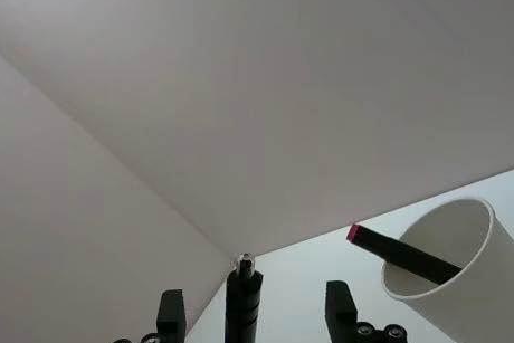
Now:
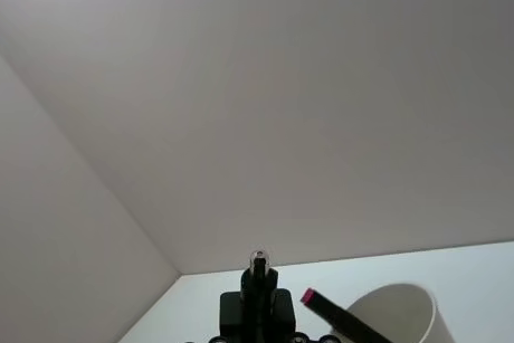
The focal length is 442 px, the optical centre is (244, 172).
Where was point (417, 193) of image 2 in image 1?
[459, 118]
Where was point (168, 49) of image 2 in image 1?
[177, 29]
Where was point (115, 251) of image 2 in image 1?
[169, 245]
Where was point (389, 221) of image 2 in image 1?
[435, 156]
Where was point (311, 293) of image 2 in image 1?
[356, 228]
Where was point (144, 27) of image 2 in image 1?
[150, 12]
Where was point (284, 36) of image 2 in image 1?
out of view
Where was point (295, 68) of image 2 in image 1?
[304, 14]
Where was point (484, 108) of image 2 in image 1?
[513, 3]
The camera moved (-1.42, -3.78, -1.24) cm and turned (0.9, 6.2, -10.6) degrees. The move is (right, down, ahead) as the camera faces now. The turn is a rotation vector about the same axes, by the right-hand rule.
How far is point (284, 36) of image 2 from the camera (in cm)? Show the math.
In image 1: out of view, so can't triangulate
Estimated depth: about 49.2 cm
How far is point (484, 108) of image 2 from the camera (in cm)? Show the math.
In image 1: (513, 3)
Lens distortion: small
Corrected for the turn = (513, 3) rotated by (-0.9, -6.2, 10.6) degrees = (474, 65)
Disparity in y = 65 - 108 = -43 px
Pixels from centre = 65 - 172 = -107 px
Depth = (focal length * move down - pixels from centre * move ahead) / disparity = (442 * (-3.78) - (-107) * (-1.24)) / (-43) = (-1670.76 - 132.68) / (-43) = -1803.44 / (-43) = 41.9 cm
